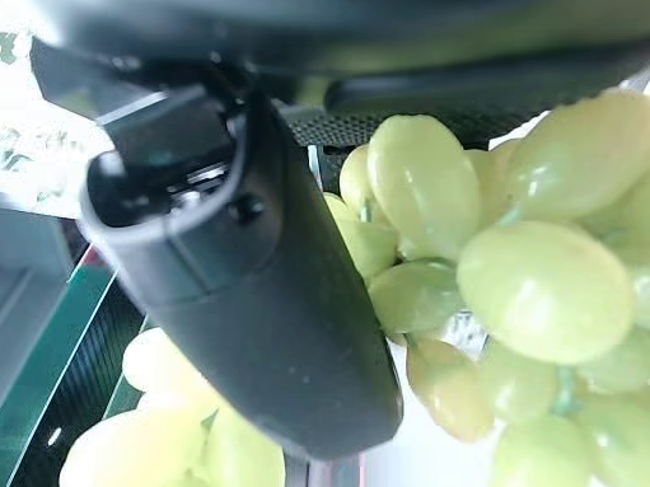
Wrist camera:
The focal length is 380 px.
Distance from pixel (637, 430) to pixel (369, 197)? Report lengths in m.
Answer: 0.076
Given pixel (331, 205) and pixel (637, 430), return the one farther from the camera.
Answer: pixel (331, 205)
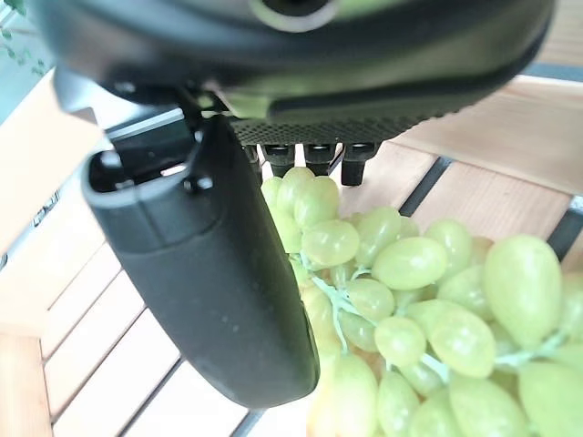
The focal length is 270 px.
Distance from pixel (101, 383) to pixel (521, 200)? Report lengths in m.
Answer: 0.310
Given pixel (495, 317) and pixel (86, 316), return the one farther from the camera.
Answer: pixel (86, 316)
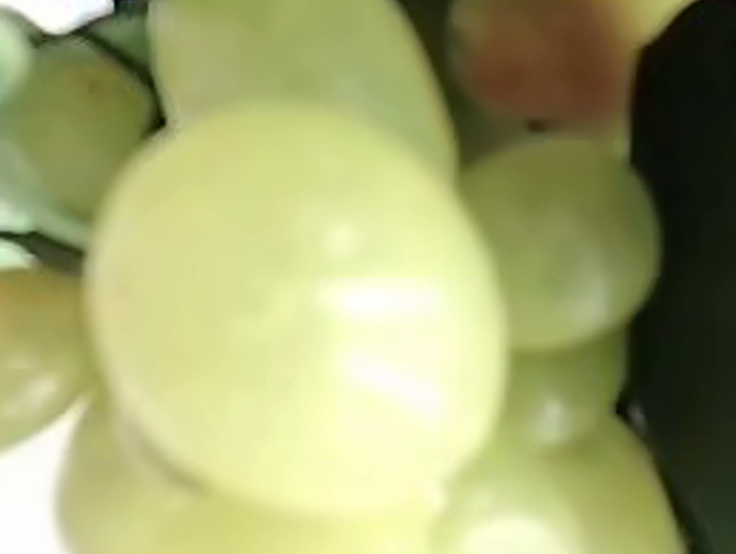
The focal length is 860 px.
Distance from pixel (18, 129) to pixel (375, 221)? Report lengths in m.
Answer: 0.038
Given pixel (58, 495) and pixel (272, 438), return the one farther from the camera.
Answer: pixel (58, 495)
